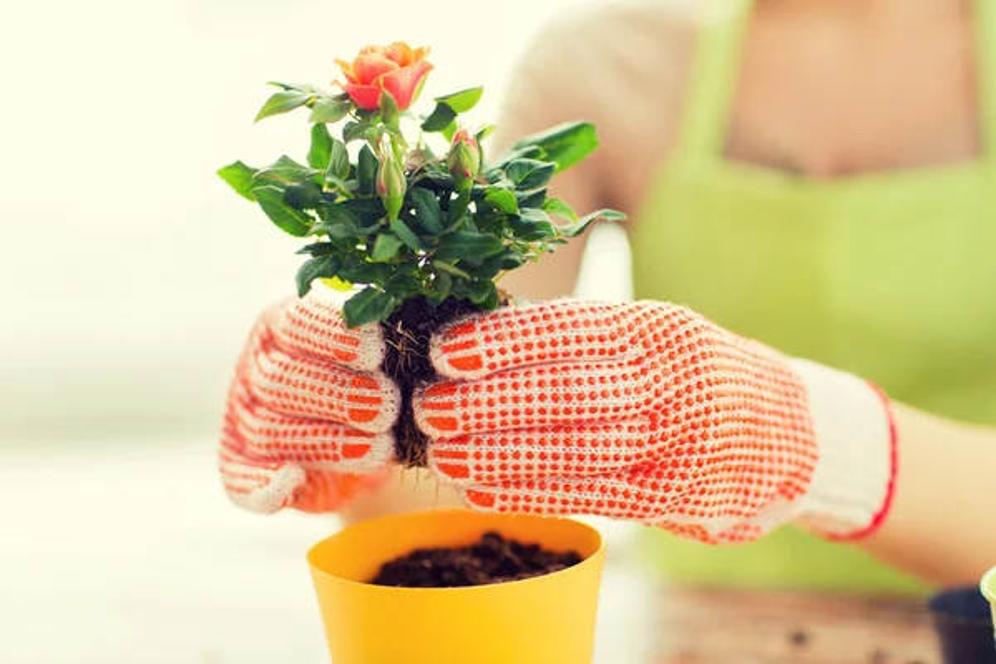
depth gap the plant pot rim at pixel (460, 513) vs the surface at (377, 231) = 9.7 centimeters
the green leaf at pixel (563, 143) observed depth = 64.5 centimeters
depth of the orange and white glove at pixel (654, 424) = 60.2 centimeters
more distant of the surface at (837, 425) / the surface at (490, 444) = the surface at (837, 425)
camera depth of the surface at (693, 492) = 61.7 centimeters
